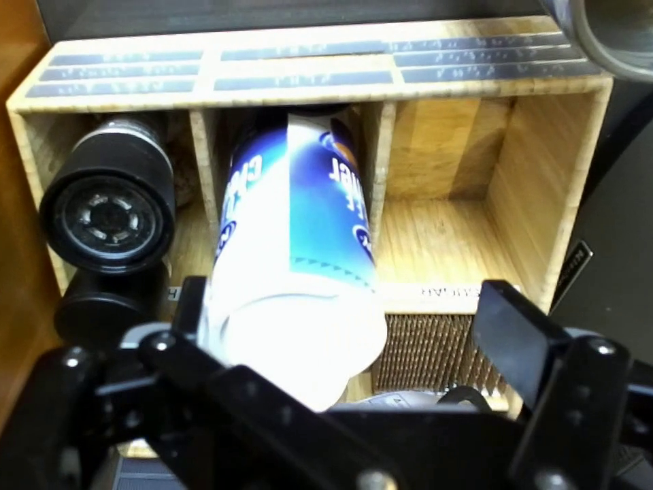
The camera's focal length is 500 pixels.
[INFO] gripper opening for the black-lidded container @ (x=108, y=206): 0.06 metres
